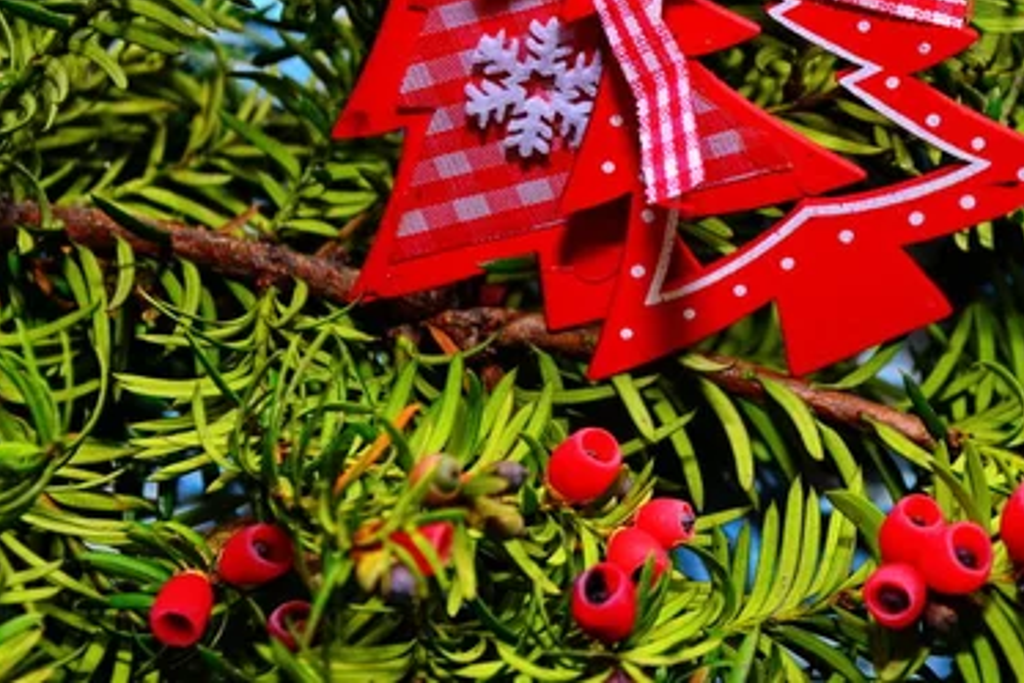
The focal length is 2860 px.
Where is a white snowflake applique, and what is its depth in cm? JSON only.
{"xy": [533, 86], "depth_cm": 42.3}
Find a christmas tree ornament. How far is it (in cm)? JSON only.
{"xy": [627, 89], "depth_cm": 41.9}
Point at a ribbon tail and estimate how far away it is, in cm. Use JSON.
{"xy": [652, 78], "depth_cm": 41.1}
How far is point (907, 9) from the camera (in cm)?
41.4
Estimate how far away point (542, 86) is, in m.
0.423
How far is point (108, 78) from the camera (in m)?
0.445
